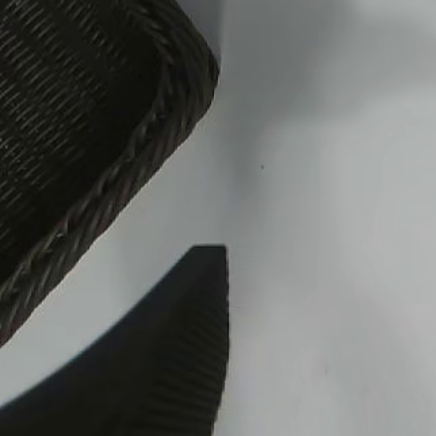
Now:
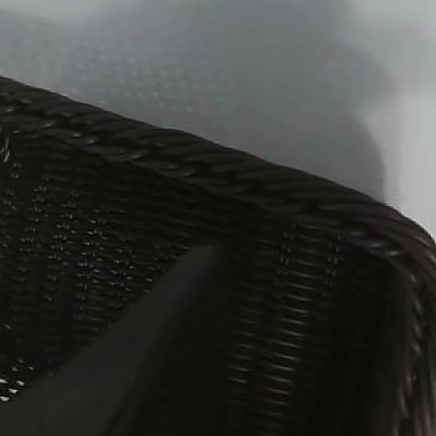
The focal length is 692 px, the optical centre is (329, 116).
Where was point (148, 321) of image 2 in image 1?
on the gripper
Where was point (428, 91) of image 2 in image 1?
[428, 82]
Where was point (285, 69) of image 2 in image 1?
[285, 61]
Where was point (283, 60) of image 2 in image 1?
[283, 52]
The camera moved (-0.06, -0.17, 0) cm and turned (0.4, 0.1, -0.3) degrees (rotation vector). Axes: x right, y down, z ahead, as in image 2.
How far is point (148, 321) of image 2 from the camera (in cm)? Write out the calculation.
In image 1: it moves with the camera, so can't triangulate
Depth by eye ≈ 9.1 cm
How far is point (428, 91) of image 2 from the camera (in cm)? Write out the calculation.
In image 1: (428, 82)
Lens distortion: small
Corrected for the turn = (428, 82) rotated by (-0.4, -0.1, 0.3) degrees = (427, 87)
Disparity in y = 87 - 91 = -4 px, too small to triangulate
Depth by eye ≈ 32.2 cm
